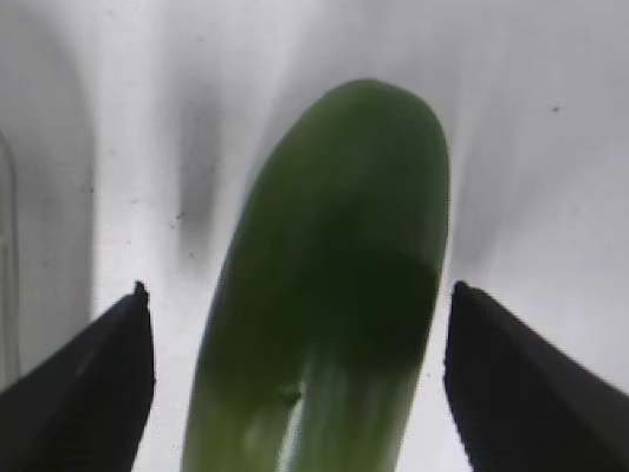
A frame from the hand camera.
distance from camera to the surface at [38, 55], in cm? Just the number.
14.0

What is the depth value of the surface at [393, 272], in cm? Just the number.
11.9

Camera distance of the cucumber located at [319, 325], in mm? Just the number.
116

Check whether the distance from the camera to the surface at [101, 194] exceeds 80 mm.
yes

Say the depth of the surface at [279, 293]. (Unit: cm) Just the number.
11.8

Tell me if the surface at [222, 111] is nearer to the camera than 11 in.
yes

